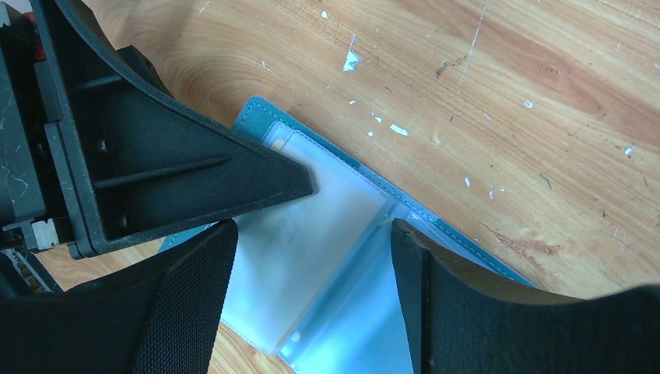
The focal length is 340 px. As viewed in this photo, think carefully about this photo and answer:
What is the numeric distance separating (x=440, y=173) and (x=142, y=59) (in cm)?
16.1

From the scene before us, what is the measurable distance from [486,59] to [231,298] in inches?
6.20

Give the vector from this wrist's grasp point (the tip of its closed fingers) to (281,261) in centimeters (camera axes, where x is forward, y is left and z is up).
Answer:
(0.2, 1.5, -1.5)

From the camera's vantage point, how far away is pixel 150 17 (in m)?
0.202

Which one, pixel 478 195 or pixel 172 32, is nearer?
pixel 478 195

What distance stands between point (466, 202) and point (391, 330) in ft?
0.220

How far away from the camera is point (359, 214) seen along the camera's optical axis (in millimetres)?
144

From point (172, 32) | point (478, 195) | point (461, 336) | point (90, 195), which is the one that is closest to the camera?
point (461, 336)

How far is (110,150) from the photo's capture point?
0.422 ft

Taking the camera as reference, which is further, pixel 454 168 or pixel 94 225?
pixel 454 168

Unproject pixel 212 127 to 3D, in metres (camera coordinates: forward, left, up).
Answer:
(0.132, 0.045, 0.023)

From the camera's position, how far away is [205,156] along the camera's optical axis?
0.440 feet

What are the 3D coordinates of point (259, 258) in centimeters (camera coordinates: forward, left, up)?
(15.3, 3.1, -3.3)

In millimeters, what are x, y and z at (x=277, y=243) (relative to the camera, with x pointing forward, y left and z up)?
(151, 22, -26)

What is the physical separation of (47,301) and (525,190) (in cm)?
15.5

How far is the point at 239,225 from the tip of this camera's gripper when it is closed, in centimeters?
3.5

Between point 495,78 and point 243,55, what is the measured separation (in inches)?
4.98

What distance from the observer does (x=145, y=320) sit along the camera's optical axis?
2.92 inches

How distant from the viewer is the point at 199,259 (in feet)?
0.344

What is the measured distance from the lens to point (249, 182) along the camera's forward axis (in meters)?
0.135

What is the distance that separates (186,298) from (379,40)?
0.137 meters

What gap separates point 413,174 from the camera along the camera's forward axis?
154 millimetres

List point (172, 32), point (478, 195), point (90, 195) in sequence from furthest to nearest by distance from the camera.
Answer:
1. point (172, 32)
2. point (478, 195)
3. point (90, 195)

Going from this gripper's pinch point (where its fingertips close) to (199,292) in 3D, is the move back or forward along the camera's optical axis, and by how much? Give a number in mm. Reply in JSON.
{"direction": "back", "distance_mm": 44}

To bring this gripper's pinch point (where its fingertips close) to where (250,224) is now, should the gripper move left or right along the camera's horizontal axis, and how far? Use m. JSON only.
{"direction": "left", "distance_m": 0.029}

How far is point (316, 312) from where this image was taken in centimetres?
15.3

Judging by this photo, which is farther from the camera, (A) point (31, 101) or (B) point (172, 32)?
(B) point (172, 32)
